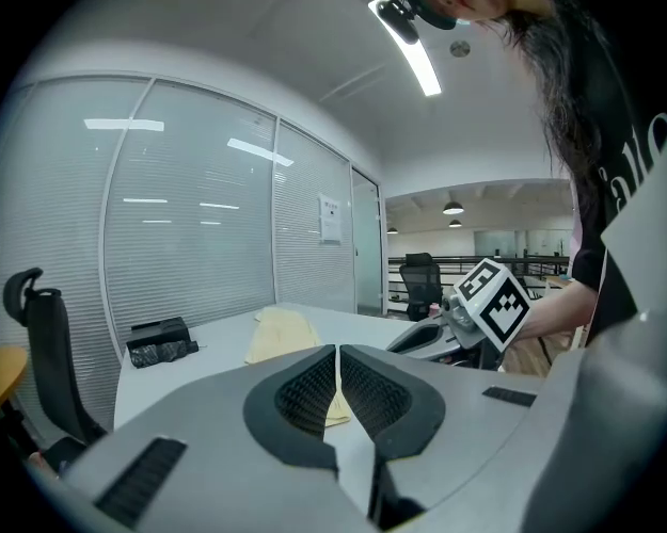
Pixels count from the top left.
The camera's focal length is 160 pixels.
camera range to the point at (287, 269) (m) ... 1.26
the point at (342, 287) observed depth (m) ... 1.79
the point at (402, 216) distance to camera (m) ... 4.29
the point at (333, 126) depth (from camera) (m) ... 1.67
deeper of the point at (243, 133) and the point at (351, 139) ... point at (351, 139)
